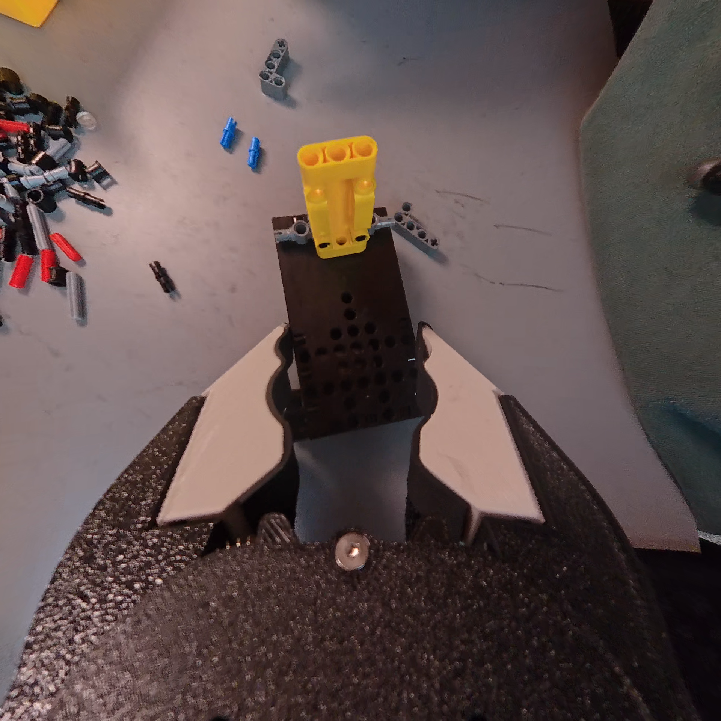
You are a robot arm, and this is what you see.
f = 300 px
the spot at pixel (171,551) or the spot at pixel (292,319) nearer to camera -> The spot at pixel (171,551).
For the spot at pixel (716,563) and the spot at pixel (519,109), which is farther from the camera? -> The spot at pixel (519,109).
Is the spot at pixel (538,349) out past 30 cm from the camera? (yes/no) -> No.
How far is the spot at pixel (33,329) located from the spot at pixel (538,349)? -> 26.3 cm.
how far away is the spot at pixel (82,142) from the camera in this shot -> 16.1 cm.
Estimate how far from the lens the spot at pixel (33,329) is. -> 14.5 cm.
